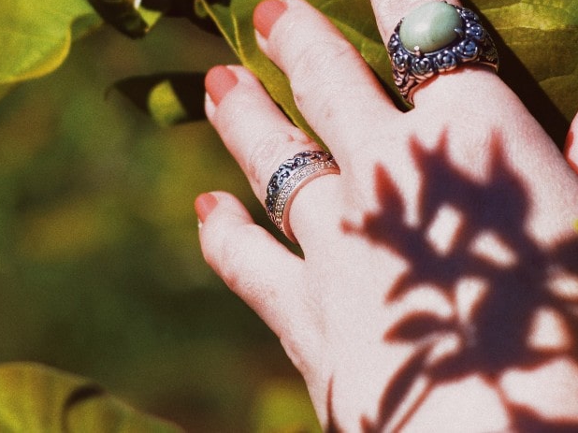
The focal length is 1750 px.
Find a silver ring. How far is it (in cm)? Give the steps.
Position in the image: (443, 54)
Edges: (392, 70), (490, 35)
Size in the image = √((490 − 392)² + (70 − 35)²) = 104 px
True size ≈ 2.2 cm
Distance from the camera = focal length × true size / size in the image = 1750 × 2.2 / 104 = 37.0 cm
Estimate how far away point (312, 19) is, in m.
0.38
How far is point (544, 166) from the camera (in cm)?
35.7
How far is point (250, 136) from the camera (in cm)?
39.0
